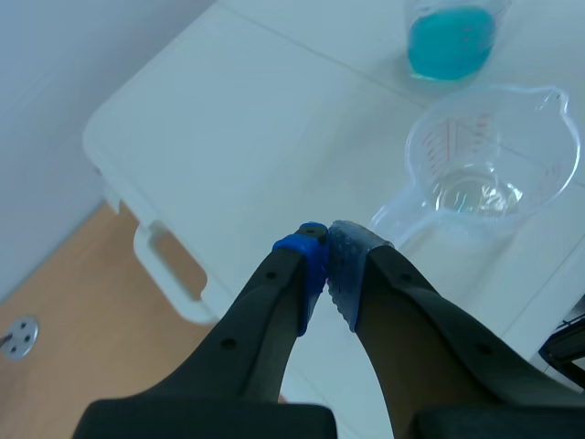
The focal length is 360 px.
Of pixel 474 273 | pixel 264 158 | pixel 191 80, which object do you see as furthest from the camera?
pixel 191 80

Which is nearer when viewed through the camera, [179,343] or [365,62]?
[365,62]

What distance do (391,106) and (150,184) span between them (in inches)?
10.86

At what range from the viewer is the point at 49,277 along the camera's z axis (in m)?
0.69

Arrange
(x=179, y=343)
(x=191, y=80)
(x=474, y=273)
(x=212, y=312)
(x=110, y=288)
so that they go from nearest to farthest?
(x=474, y=273)
(x=212, y=312)
(x=191, y=80)
(x=179, y=343)
(x=110, y=288)

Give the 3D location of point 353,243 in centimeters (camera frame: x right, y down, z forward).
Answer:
(1.7, 0.5, 10.7)

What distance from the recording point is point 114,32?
1.904ft

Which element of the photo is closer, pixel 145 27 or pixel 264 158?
pixel 264 158

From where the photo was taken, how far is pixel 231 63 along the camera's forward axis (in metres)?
0.46

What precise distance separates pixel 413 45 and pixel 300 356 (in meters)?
0.30

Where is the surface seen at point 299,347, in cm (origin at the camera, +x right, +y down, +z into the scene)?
(0.4, 9.6, 28.7)

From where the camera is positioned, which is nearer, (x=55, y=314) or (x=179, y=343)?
(x=179, y=343)

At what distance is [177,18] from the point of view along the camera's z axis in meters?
0.62

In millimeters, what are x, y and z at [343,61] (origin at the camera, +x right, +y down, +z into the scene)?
(55, -186, 403)

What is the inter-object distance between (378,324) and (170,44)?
547mm

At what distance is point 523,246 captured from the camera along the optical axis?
0.904 feet

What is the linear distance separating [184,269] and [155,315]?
0.28 meters

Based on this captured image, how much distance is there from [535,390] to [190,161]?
15.63 inches

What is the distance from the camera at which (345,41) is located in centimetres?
41.5

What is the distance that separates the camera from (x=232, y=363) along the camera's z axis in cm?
6.2

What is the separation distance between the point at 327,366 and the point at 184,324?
36.3cm

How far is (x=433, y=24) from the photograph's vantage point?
1.017ft

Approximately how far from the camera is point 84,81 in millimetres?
589
